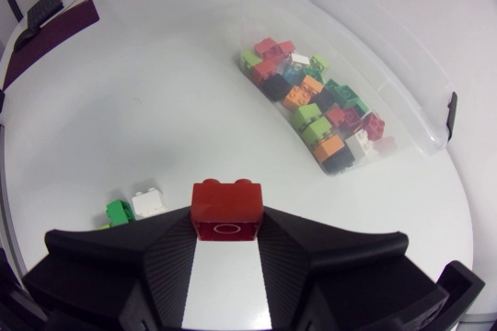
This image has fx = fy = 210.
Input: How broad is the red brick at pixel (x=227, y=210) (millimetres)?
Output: Somewhere near 32 mm.
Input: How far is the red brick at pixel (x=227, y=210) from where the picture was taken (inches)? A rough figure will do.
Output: Maybe 3 in.
